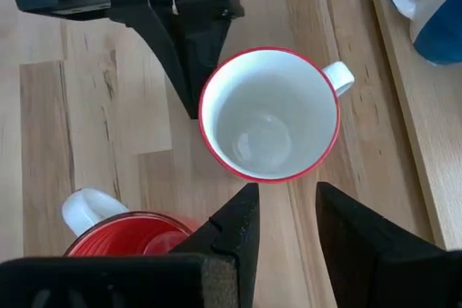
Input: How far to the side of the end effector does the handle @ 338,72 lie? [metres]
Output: right: 0.04
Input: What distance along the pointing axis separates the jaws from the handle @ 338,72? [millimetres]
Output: 104
